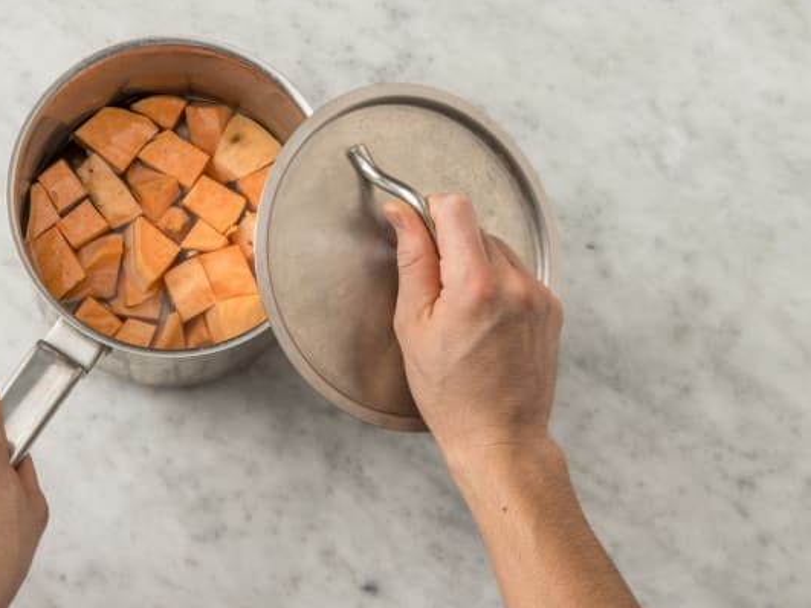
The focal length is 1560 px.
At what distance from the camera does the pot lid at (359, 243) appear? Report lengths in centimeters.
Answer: 75.7 centimeters
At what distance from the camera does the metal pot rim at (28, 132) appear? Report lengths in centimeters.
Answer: 79.9 centimeters
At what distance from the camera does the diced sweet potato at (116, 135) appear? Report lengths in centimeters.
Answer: 88.4 centimeters
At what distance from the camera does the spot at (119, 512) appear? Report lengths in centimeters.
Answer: 89.8 centimeters
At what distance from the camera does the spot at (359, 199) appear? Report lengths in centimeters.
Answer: 76.0 centimeters
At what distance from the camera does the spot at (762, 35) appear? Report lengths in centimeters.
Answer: 98.0 centimeters
